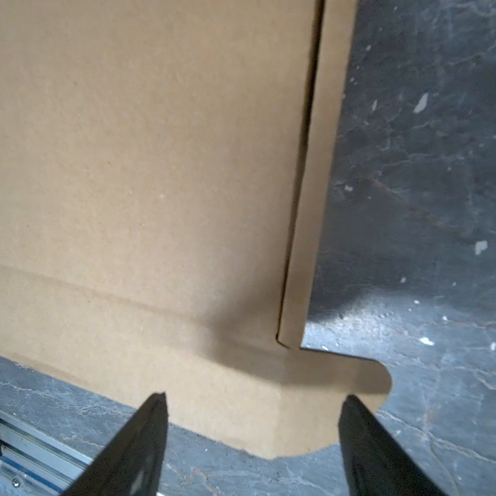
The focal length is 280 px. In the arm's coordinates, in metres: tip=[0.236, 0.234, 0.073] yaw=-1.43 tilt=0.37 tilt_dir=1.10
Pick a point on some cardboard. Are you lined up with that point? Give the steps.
Cardboard: at (104, 145)
Going straight down, the gripper lands at: (293, 317)
Gap right in the image: about -0.064 m
Gap up in the image: about 0.081 m
Image right, in the arm's axes = (cos(yaw), sin(yaw)) = (cos(-1.43), sin(-1.43)) = (0.140, -0.990)
Image up, in the arm's axes = (-sin(yaw), cos(yaw)) = (0.990, 0.140)
Move = gap right * image right + gap up * image up = -0.064 * (0.140, -0.990) + 0.081 * (0.990, 0.140) = (0.071, 0.075) m
Target = tip + move = (0.236, 0.234) + (0.071, 0.075) = (0.307, 0.309) m
Distance to move = sqrt(0.071^2 + 0.075^2) = 0.103 m
Lined up (within 0.02 m)? 0.103 >= 0.02, so no
